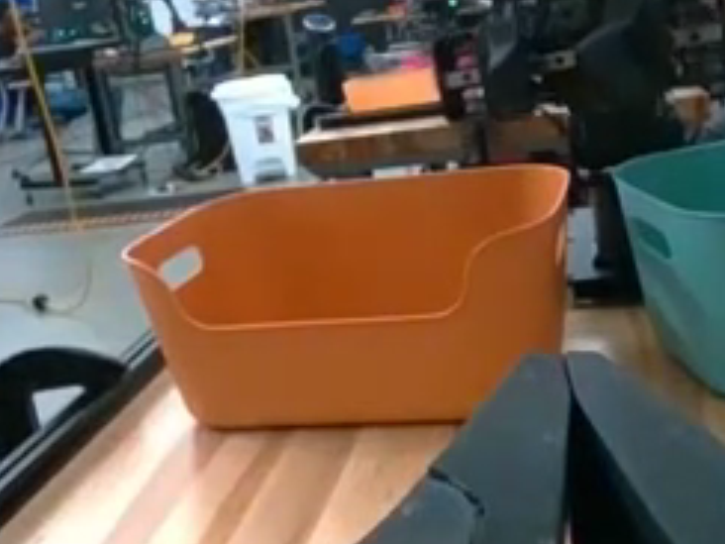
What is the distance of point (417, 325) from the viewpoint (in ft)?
1.826

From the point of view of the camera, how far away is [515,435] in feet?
0.266

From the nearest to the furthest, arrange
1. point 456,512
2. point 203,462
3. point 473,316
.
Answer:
point 456,512 → point 473,316 → point 203,462

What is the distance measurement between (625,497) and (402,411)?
0.522m

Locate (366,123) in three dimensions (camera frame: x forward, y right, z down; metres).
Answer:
(1.990, 0.015, -0.308)

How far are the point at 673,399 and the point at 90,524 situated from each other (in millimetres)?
340

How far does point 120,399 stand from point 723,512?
2.176 ft

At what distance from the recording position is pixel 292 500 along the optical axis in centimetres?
53.7

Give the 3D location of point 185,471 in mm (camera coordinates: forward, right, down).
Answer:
(597, -103, 118)

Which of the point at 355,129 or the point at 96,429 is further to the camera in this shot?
the point at 355,129

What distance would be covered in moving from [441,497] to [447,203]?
2.118 ft

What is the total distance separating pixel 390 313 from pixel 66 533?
29.1 centimetres

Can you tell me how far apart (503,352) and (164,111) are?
568.3 centimetres

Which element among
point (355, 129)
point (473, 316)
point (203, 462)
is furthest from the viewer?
point (355, 129)

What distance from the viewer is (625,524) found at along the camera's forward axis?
75 millimetres

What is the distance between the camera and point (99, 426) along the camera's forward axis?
672 millimetres

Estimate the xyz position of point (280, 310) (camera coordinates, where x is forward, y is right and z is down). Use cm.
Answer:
(76.7, -6.1, 2.9)

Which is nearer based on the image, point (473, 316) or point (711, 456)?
point (711, 456)

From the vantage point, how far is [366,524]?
0.500m

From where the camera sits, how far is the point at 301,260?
0.755 m

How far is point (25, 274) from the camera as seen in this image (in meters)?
4.649

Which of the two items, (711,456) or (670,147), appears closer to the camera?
(711,456)

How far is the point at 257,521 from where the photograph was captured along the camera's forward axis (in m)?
0.524
